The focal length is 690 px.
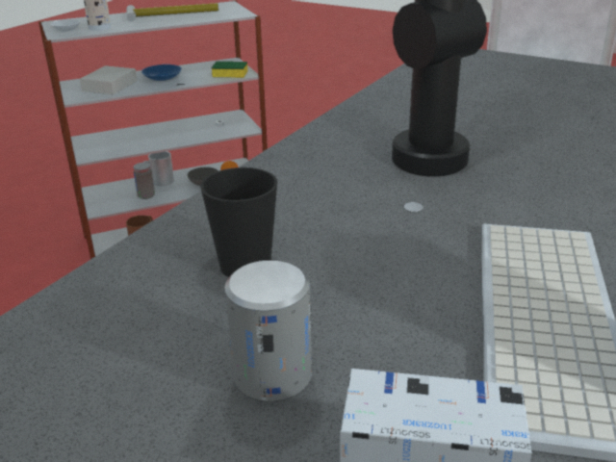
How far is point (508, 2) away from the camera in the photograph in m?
2.40

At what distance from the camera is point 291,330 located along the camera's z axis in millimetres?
593

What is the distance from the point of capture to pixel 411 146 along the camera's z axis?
3.399ft

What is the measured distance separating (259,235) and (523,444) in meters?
0.38

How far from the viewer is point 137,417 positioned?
0.62 meters

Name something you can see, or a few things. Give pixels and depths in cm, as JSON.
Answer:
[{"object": "keyboard", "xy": [551, 336], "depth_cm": 68.1}, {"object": "cup", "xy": [241, 218], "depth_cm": 74.9}, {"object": "can", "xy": [269, 329], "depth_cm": 58.4}, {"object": "box", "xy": [432, 420], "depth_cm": 50.1}]

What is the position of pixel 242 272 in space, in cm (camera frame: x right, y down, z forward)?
(-5.9, 3.7, 61.6)

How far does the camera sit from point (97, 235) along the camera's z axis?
253.8 centimetres

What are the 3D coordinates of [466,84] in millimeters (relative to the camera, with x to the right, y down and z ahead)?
(316, -293, 1387)

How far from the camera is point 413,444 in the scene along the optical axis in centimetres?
48.8

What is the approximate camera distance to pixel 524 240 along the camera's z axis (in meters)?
0.83

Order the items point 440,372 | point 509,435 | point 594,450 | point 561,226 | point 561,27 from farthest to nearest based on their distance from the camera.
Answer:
point 561,27
point 561,226
point 440,372
point 594,450
point 509,435

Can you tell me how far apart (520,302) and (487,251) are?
106 mm

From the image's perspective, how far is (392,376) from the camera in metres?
0.54

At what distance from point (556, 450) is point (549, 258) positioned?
11.11 inches

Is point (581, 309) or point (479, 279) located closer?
point (581, 309)

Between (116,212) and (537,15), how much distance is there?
1575 mm

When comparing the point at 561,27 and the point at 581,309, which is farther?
the point at 561,27
